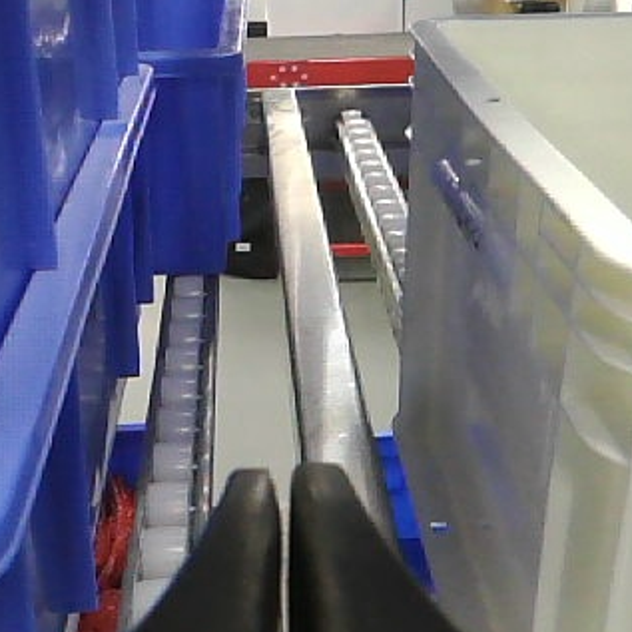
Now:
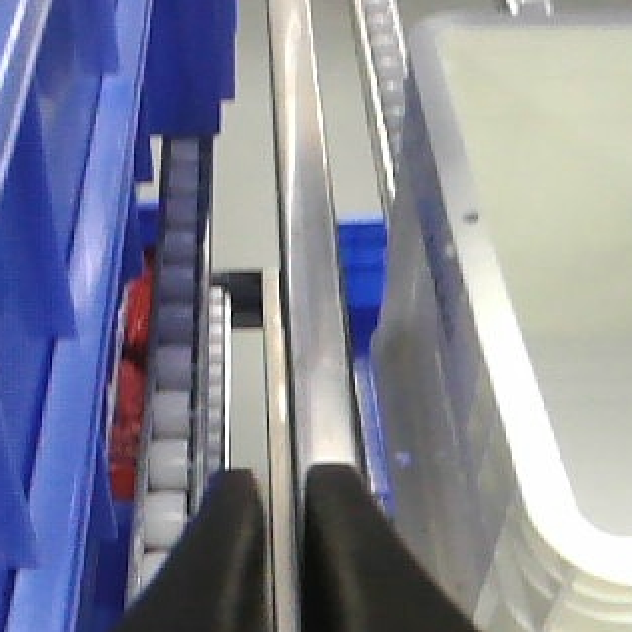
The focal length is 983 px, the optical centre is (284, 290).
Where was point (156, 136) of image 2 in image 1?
[159, 267]
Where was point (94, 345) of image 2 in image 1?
[76, 275]
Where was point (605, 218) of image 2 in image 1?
out of view
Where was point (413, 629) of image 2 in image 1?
on the gripper
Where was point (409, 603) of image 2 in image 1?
on the gripper
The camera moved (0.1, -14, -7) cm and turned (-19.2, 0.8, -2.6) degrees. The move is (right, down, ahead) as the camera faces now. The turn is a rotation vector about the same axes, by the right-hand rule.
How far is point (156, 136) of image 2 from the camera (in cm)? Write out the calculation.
Match in image 1: (159, 267)
Lens distortion: small
Without the rotation = (159, 267) rotated by (19.2, -0.8, 2.6) degrees = (145, -85)
Disparity in y = -85 − 136 = -221 px
Pixels from centre = -85 − 290 = -375 px
Depth = (focal length × move down − pixels from centre × move ahead) ÷ disparity = (983 × (-14) − (-375) × (-7)) ÷ (-221) = (-13762 − 2625) ÷ (-221) = -16387 ÷ (-221) = 74.1 cm
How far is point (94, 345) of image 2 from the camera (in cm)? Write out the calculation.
Match in image 1: (76, 275)
Lens distortion: small
Without the rotation = (76, 275) rotated by (19.2, -0.8, 2.6) degrees = (56, -81)
Disparity in y = -81 − 345 = -426 px
Pixels from centre = -81 − 290 = -371 px
Depth = (focal length × move down − pixels from centre × move ahead) ÷ disparity = (983 × (-14) − (-371) × (-7)) ÷ (-426) = (-13762 − 2597) ÷ (-426) = -16359 ÷ (-426) = 38.4 cm
